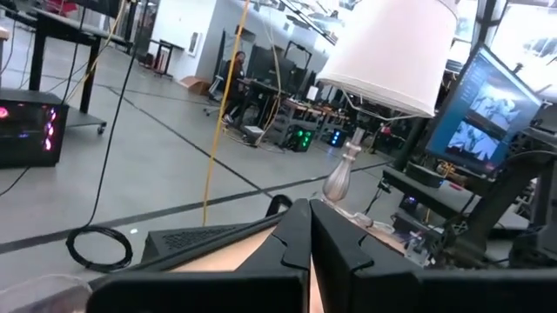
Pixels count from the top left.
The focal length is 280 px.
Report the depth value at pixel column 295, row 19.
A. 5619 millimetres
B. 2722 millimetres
A.

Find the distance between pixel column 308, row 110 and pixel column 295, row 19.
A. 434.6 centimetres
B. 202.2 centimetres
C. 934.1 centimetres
B.

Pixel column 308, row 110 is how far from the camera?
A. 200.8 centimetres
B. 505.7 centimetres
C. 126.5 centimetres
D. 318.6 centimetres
B.

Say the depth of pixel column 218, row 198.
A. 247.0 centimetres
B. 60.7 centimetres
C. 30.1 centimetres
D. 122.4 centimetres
A.

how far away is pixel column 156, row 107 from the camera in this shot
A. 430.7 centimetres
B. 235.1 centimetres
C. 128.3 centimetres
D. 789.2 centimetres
A.

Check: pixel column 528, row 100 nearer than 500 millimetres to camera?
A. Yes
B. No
B.

